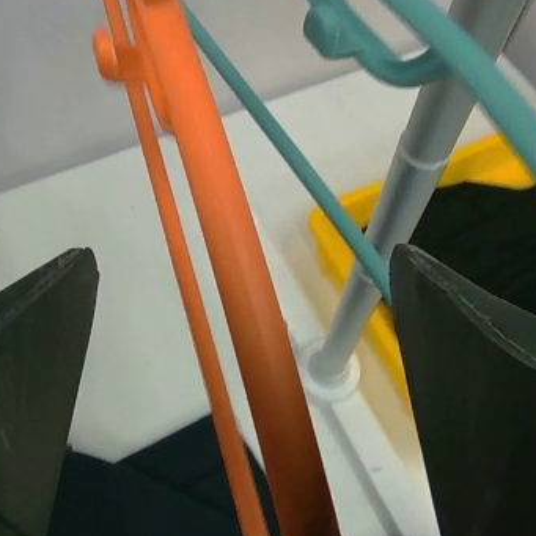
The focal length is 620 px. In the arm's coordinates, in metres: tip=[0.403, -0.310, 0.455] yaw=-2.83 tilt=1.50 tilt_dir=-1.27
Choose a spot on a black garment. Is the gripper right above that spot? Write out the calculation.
Black garment: at (161, 503)
Where the gripper would land: (219, 514)
Offset right in the image: about -0.046 m
Offset up in the image: about 0.005 m
Image right, in the arm's axes = (cos(yaw), sin(yaw)) = (cos(-2.83), sin(-2.83)) = (-0.952, -0.307)
Image up, in the arm's axes = (-sin(yaw), cos(yaw)) = (0.307, -0.952)
Move = offset right * image right + offset up * image up = -0.046 * (-0.952, -0.307) + 0.005 * (0.307, -0.952) = (0.045, 0.009) m
New position = tip + move = (0.403, -0.310) + (0.045, 0.009) = (0.448, -0.301) m
Distance to move = sqrt(0.045^2 + 0.009^2) = 0.046 m
Lined up (within 0.02 m)? 0.046 >= 0.02, so no
